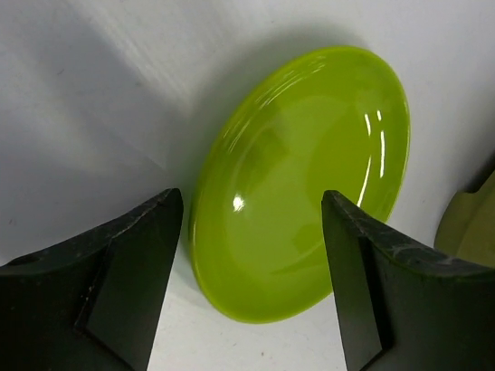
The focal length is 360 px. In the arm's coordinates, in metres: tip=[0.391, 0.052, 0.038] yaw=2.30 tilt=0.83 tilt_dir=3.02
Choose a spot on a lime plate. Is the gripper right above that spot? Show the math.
Lime plate: at (324, 126)
Where the gripper would land: (230, 185)
Offset right in the picture ~ 0.057 m
Offset up in the picture ~ 0.017 m
Picture right, in the arm's axes = (cos(yaw), sin(yaw)) = (cos(2.30), sin(2.30)) = (-0.666, 0.746)
Picture up, in the arm's axes = (-sin(yaw), cos(yaw)) = (-0.746, -0.666)
Move = offset right * picture right + offset up * picture up = 0.057 * (-0.666, 0.746) + 0.017 * (-0.746, -0.666) = (-0.051, 0.031) m
Target = tip + move = (0.391, 0.052) + (-0.051, 0.031) = (0.340, 0.083) m
Distance to move = sqrt((-0.051)**2 + 0.031**2) = 0.060 m
Lined up (within 0.02 m)? 0.060 >= 0.02, so no
